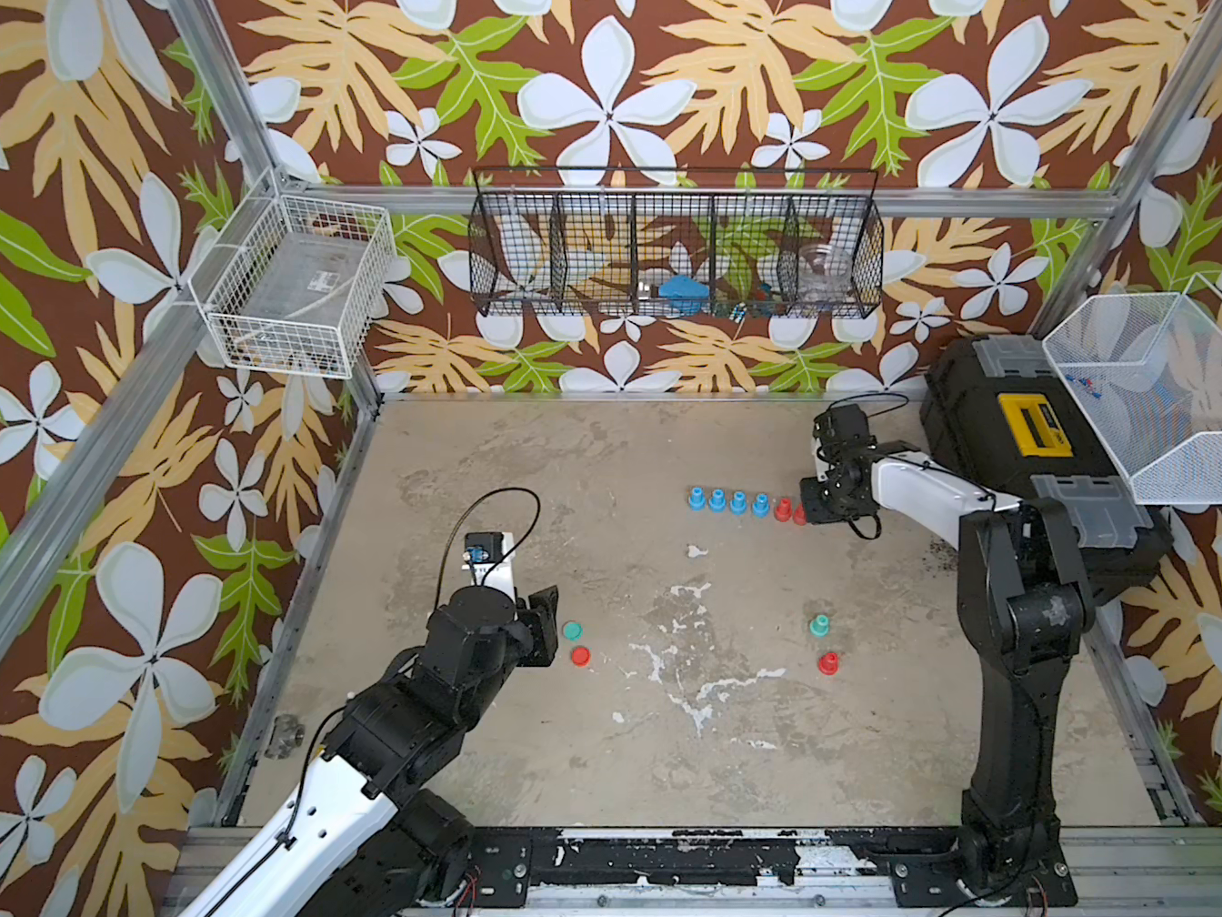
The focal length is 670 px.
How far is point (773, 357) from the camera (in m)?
1.201
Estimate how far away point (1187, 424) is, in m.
0.832
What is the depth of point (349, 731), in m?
0.518
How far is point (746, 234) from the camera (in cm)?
98.0
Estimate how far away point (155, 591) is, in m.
0.730
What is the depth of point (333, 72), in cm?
83.2
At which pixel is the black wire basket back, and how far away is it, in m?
(574, 244), 1.002 m
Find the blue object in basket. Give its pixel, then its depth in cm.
(683, 293), 96.4 cm
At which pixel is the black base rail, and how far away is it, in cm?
(907, 867), 75.7 cm
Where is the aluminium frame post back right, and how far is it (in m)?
(1140, 179), 0.911 m
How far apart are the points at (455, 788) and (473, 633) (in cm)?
39.6
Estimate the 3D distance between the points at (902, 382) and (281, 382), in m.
1.056
